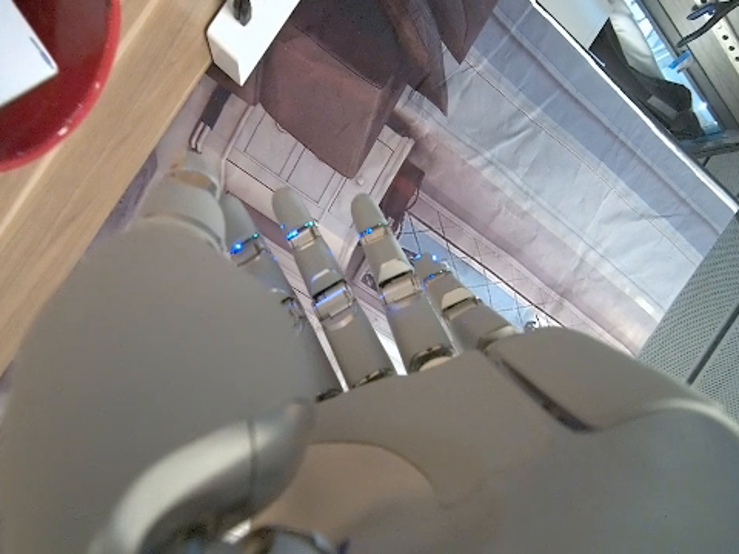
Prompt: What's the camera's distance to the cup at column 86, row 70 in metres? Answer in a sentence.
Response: From where the picture was taken, the cup at column 86, row 70 is about 0.140 metres away.

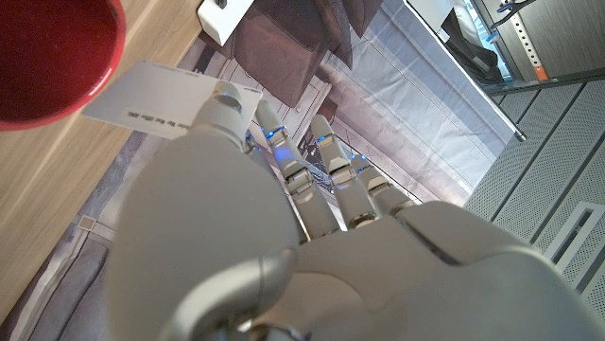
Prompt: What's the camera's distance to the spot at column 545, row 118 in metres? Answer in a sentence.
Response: From where the picture was taken, the spot at column 545, row 118 is about 1.252 metres away.

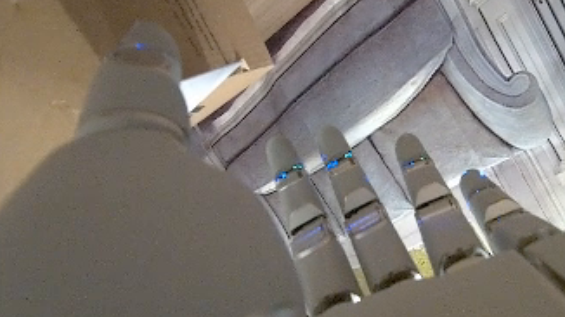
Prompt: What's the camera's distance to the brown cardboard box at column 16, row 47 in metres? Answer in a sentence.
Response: From where the picture was taken, the brown cardboard box at column 16, row 47 is about 0.167 metres away.

